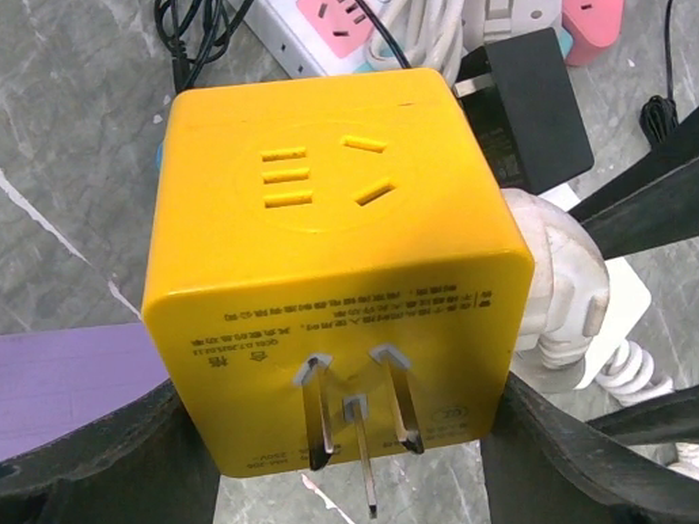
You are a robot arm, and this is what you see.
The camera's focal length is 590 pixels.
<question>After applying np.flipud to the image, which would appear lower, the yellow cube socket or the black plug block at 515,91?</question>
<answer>the black plug block</answer>
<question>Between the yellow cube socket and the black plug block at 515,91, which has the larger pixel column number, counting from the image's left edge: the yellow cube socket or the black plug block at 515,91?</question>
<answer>the black plug block</answer>
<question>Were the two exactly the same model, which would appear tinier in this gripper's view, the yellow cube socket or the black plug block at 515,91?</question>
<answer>the black plug block</answer>
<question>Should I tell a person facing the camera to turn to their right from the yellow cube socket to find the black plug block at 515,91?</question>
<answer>no</answer>
